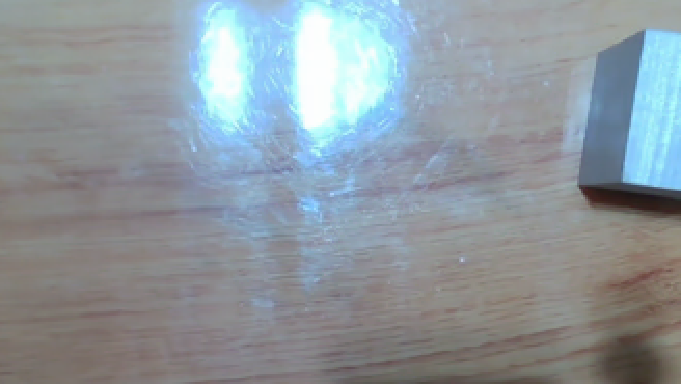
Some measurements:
(1) Is the gap between the camera and the spot at pixel (617, 181) smaller than 80 centimetres? Answer yes or no.
Solution: Yes
(2) Work out how far the spot at pixel (515, 210) is from the camera's viewpoint.
Solution: 42.7 centimetres
(3) Where along the depth axis is the spot at pixel (353, 44), counting from the camera?
Solution: 42.8 centimetres
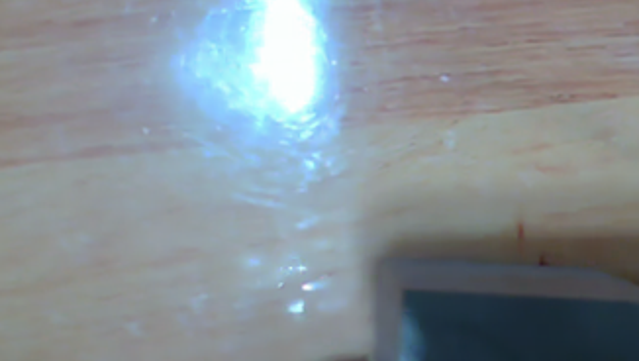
(4) Is the gap between the camera and the spot at pixel (351, 57) smaller than 40 centimetres? Answer yes or no.
Solution: Yes
(5) Work out how far the spot at pixel (534, 114) is from the camera's viewpoint.
Solution: 23.7 centimetres
(6) Where along the depth axis is the spot at pixel (449, 240), counting from the camera?
Solution: 23.8 centimetres
